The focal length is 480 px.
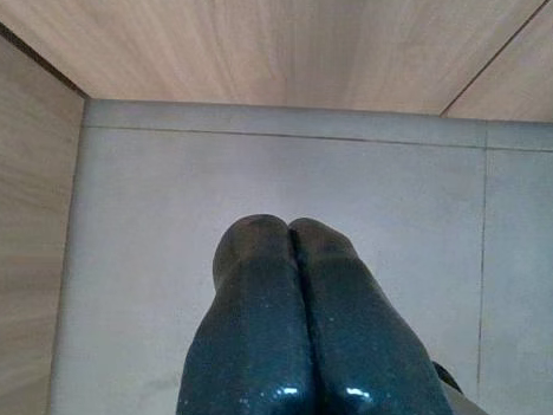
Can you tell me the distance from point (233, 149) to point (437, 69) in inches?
11.89

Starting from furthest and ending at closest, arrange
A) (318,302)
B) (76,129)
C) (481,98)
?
(76,129)
(481,98)
(318,302)

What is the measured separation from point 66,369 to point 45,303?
115mm

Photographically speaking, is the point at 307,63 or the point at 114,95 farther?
the point at 114,95

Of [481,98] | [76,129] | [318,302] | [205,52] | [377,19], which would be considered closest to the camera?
[318,302]

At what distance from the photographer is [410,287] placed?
670 millimetres

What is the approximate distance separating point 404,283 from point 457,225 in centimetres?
11.1

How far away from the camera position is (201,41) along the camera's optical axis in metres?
0.479

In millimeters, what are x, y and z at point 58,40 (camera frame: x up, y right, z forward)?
(175, -229, 480)

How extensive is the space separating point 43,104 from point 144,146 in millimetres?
158

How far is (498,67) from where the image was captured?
497mm

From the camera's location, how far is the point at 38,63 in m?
0.552

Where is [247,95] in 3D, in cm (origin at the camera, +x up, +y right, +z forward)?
(15.0, -3.9, 62.4)

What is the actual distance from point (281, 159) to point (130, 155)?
225mm

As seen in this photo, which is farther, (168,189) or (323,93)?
(168,189)

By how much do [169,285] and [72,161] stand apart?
0.742 feet

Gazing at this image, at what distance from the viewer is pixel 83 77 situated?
0.586 m

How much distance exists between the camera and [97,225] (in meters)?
0.683

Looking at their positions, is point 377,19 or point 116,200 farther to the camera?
point 116,200

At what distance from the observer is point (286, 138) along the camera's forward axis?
2.255 ft

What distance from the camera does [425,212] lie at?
67.8 centimetres

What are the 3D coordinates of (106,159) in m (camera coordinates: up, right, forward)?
(0.073, -0.253, 0.689)

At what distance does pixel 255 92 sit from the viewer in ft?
2.012
